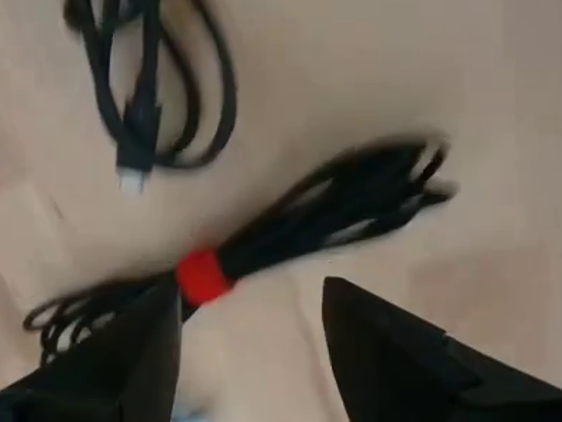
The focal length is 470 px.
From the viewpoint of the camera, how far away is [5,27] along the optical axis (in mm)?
162

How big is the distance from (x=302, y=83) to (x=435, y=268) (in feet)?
0.297

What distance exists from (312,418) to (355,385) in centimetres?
15.4

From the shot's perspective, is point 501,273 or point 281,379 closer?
point 501,273

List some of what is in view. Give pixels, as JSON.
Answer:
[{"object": "red band", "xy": [205, 276]}]

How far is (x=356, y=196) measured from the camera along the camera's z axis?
167 mm

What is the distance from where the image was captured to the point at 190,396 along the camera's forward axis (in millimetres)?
230

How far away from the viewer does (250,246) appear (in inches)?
6.86

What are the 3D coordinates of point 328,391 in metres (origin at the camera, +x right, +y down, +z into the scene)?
(0.021, 0.085, 0.222)

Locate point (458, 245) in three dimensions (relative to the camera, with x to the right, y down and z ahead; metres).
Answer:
(0.067, 0.013, 0.189)

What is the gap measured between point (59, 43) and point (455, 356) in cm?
16.6

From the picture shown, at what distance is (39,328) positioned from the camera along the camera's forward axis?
8.51 inches

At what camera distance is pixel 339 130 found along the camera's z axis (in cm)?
17.3

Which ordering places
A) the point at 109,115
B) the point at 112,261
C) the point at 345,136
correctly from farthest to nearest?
the point at 112,261 → the point at 345,136 → the point at 109,115

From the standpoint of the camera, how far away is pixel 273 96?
0.552 ft

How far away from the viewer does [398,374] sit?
76mm

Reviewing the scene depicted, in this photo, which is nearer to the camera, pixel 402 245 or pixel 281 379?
pixel 402 245

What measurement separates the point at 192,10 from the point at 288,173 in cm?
6.8
